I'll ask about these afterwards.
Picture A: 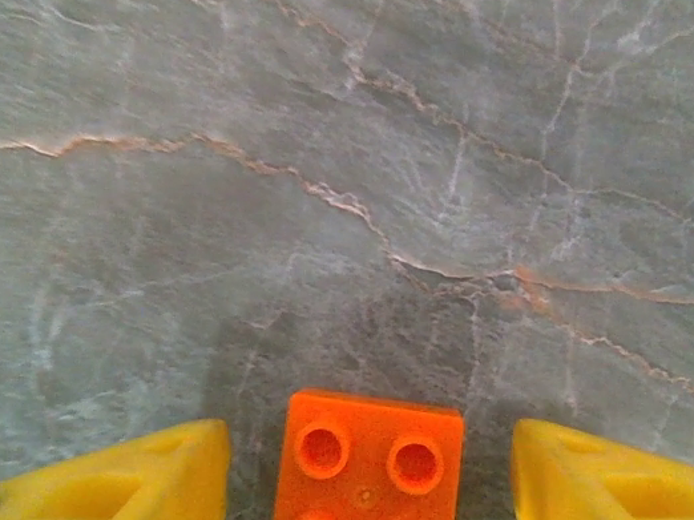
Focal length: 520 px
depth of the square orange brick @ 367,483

About 8.9 centimetres

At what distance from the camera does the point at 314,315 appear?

About 10.6 centimetres

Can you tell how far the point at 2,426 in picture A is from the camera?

About 11.3 centimetres

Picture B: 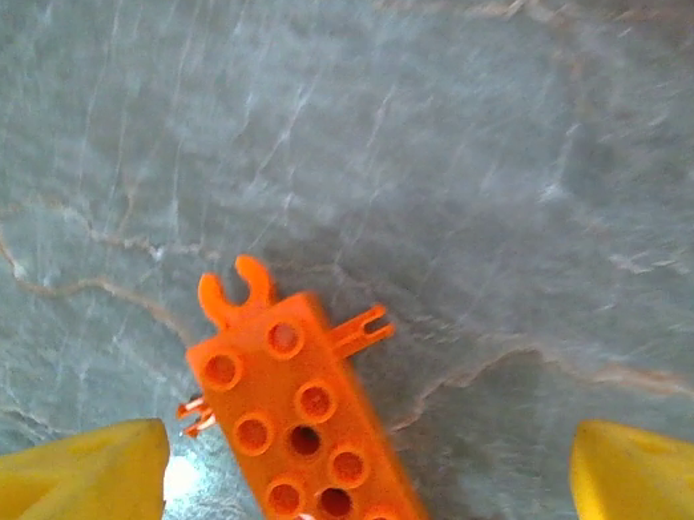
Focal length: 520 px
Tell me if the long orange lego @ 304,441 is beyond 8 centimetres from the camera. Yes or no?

Yes

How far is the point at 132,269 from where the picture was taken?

About 14.6 centimetres

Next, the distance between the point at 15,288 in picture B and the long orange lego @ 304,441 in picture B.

About 9.3 centimetres

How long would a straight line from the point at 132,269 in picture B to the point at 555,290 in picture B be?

About 11.5 centimetres

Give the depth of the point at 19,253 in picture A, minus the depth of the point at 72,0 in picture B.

-3.3 centimetres

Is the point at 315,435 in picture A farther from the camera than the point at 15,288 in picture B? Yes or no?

No

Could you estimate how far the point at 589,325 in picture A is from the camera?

About 9.8 centimetres

